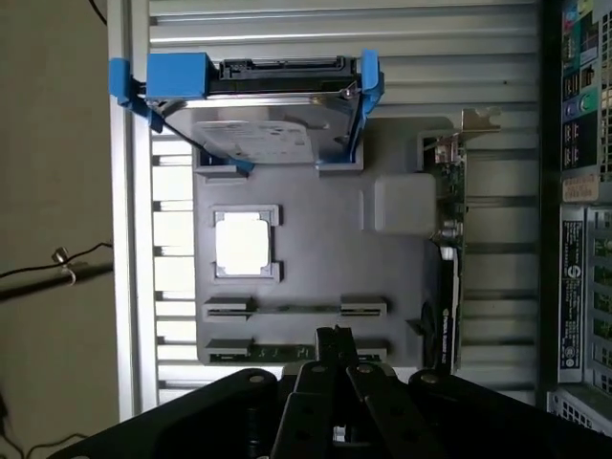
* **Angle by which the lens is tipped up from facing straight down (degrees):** 5°
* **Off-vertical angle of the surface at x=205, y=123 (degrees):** 1°
